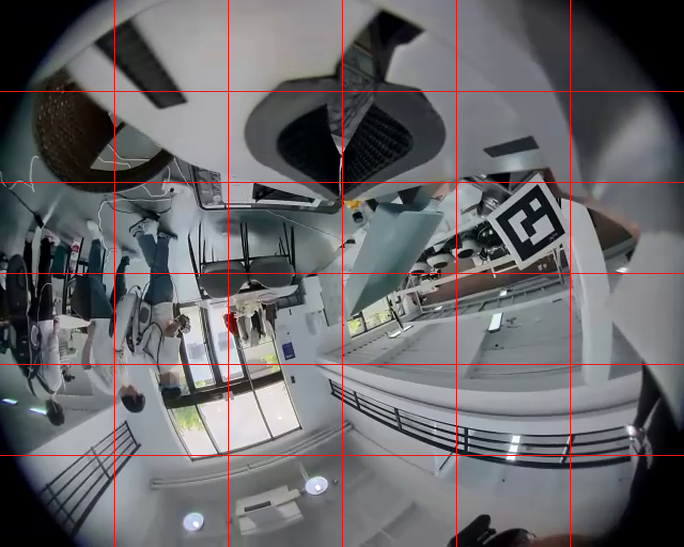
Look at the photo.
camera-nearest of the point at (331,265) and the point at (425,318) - The point at (425,318)
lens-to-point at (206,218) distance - 1.29 m
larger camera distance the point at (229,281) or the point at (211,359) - The point at (211,359)
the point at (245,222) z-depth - 1.58 m
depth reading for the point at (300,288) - 4.73 m
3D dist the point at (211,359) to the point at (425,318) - 5.05 m
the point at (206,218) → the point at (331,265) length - 3.83 m
